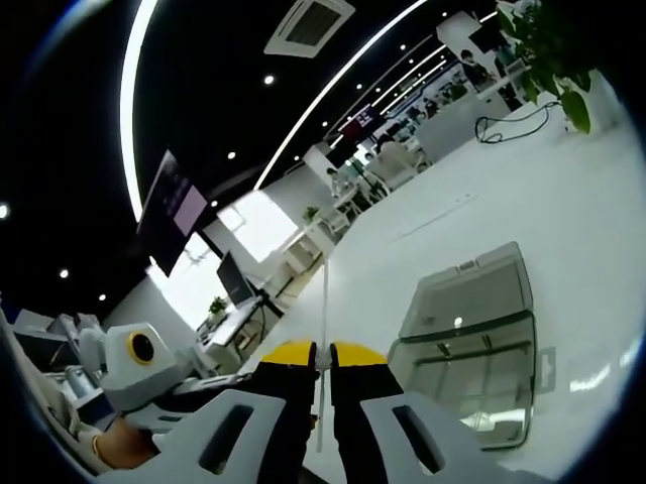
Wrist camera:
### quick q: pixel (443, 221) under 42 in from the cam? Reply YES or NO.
YES

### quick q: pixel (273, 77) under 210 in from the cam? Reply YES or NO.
YES

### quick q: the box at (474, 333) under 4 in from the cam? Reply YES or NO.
NO

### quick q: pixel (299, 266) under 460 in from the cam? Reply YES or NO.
YES

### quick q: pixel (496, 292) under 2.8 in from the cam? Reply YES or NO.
NO

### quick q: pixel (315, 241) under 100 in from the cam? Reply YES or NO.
NO

